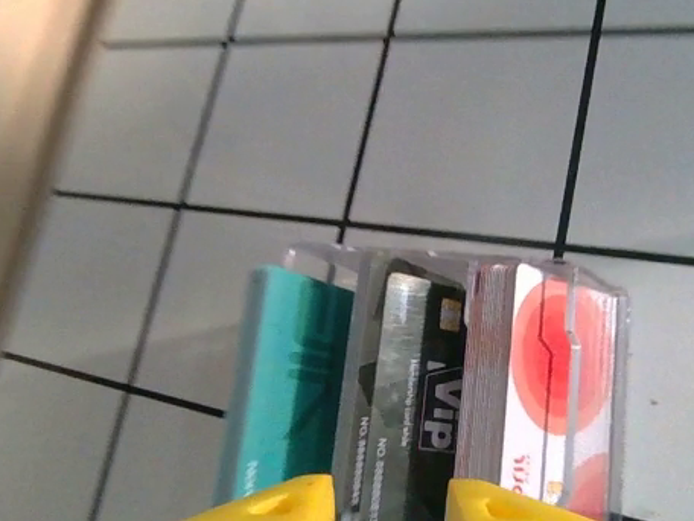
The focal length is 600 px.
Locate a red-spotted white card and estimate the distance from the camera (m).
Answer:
[544,378], 0.192 m

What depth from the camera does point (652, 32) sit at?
25.4 cm

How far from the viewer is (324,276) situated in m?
0.285

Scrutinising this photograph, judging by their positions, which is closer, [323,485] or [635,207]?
[323,485]

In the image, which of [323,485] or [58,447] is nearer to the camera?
[323,485]

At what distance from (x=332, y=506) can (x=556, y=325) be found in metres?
0.135

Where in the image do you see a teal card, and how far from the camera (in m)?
(285,378), 0.201 m

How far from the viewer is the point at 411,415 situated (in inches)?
7.80

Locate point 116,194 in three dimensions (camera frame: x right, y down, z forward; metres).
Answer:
(-0.132, -0.038, 0.355)

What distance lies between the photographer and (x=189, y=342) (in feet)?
1.002

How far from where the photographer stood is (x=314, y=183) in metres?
0.302

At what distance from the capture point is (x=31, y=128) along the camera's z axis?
0.400 meters

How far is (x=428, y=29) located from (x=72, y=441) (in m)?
0.279

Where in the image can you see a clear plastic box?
(612, 294)

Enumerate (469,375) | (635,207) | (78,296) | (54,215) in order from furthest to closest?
(54,215) → (78,296) → (635,207) → (469,375)

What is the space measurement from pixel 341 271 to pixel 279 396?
0.309ft

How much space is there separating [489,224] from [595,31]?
0.099 metres

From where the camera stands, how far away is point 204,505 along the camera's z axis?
0.277 meters

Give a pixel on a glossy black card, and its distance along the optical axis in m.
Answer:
(407, 393), 0.199 m

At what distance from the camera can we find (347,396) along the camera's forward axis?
19.3cm

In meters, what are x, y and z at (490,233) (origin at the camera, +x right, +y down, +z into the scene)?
(0.062, -0.011, 0.258)
